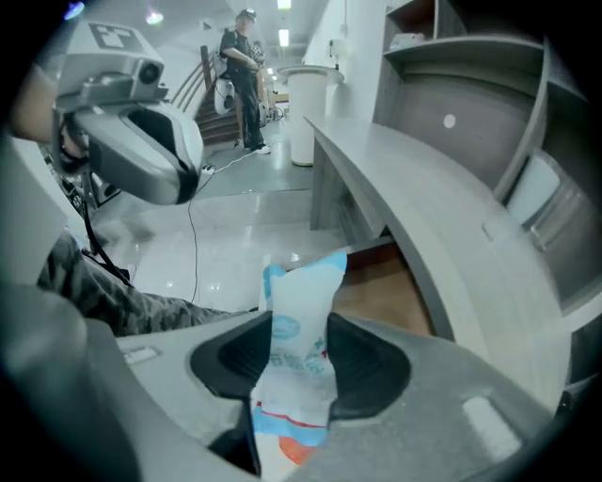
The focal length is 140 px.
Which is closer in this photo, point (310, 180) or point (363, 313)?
point (363, 313)

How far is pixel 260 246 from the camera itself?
39.86 inches

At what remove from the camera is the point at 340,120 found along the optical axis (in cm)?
44.1

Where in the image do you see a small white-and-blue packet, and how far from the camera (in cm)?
[299, 349], 7.8 cm

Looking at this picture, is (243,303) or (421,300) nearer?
(421,300)

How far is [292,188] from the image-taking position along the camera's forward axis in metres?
0.934

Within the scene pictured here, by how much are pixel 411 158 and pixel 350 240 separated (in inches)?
20.12

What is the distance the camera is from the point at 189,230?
3.623 feet

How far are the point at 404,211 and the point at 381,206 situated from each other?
17 millimetres

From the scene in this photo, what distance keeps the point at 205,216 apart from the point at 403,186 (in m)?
1.253

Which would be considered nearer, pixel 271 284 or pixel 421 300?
pixel 271 284

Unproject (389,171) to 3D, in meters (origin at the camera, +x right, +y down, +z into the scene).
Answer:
(0.092, -0.073, 0.126)

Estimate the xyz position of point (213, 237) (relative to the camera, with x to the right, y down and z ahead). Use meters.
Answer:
(-0.725, -0.036, 1.065)

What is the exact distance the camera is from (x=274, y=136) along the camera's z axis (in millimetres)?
1978

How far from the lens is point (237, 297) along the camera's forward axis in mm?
803

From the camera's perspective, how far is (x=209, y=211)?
3.179 ft

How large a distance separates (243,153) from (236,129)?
1.173 metres

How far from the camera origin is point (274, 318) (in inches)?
3.56
